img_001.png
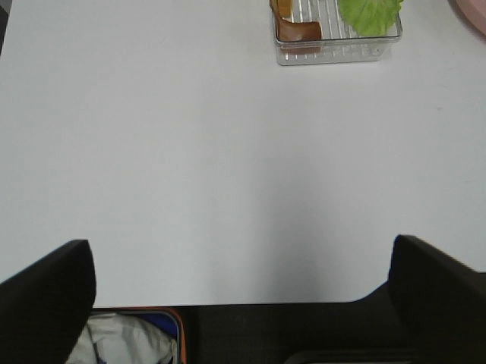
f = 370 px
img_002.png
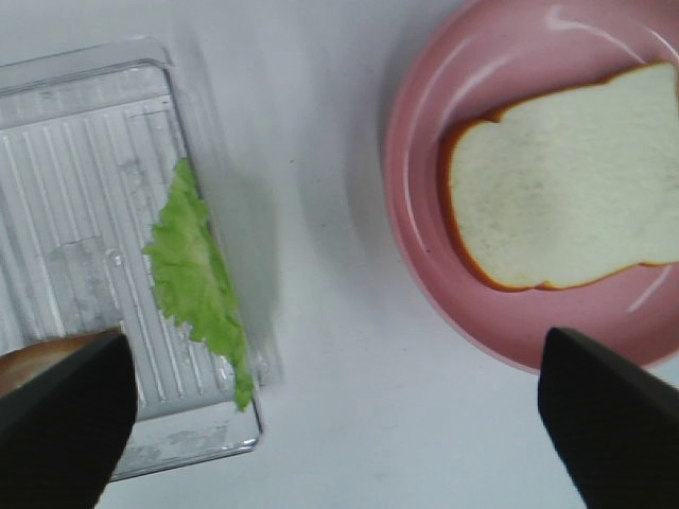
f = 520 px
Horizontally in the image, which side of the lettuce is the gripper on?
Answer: Right.
